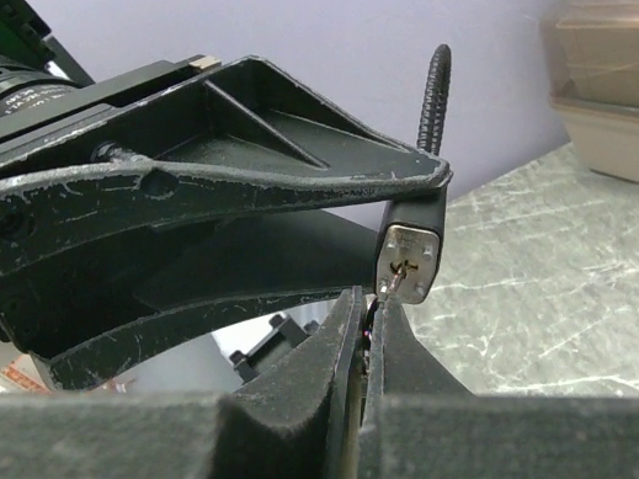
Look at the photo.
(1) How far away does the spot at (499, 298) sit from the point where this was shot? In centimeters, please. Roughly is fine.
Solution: I'd estimate 57 cm.
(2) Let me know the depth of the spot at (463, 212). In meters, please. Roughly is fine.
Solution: It's about 0.71 m away.
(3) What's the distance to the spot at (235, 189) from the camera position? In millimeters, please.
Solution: The spot at (235, 189) sits about 148 mm away.
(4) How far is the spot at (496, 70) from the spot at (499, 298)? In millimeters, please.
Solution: It comes to 298 mm.
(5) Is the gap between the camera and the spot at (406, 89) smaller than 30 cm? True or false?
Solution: false
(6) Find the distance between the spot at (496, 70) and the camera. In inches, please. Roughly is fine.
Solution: 26 in, roughly.
